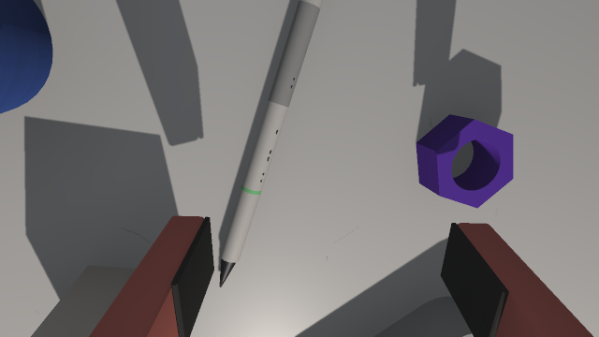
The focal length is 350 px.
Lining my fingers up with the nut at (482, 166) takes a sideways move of 6.8 cm right.
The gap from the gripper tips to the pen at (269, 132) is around 4.7 cm.
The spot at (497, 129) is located 8.0 cm from the end effector's fingertips.
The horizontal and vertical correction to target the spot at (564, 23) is 10.0 cm right and 6.9 cm up.
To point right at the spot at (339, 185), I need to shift 0.7 cm right and 0.5 cm up.
